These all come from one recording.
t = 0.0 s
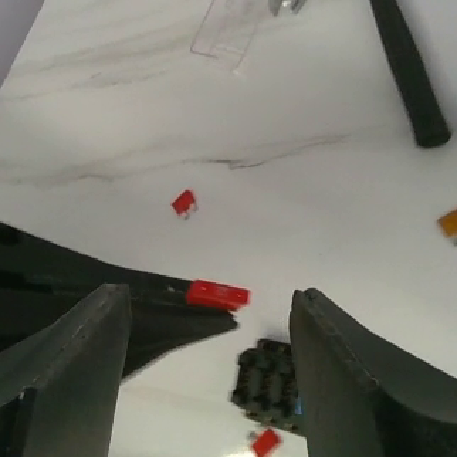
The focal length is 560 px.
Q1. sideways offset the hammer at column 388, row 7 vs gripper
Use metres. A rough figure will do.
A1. 0.12 meters to the right

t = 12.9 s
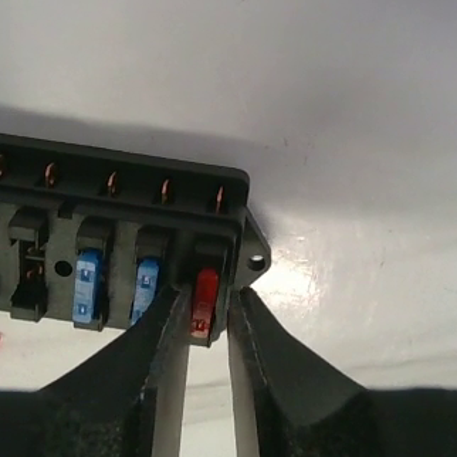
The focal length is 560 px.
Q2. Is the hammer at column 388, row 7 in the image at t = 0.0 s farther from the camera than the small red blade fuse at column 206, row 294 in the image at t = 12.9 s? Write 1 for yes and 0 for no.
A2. 1

